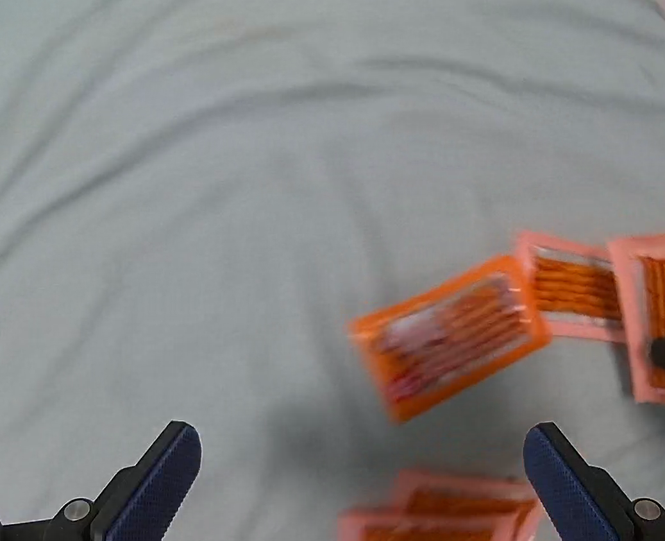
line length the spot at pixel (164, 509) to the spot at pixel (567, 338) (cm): 22.6
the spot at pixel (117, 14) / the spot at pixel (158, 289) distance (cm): 24.3
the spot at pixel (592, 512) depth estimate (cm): 5.9
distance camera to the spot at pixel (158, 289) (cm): 20.2
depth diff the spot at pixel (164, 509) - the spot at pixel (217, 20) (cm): -15.9
